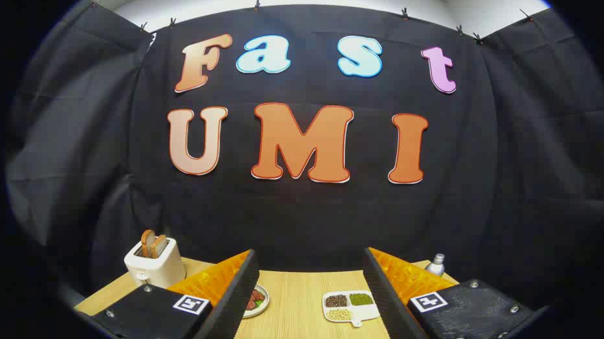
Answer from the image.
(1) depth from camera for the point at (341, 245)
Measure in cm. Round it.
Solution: Around 78cm
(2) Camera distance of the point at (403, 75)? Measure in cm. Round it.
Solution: Around 70cm
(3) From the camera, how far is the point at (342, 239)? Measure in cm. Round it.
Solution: Around 78cm
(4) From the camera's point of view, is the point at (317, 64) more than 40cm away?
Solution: Yep
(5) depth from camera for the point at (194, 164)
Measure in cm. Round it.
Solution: Around 78cm
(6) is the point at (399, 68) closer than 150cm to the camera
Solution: Yep
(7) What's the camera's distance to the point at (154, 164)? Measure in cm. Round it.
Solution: Around 79cm
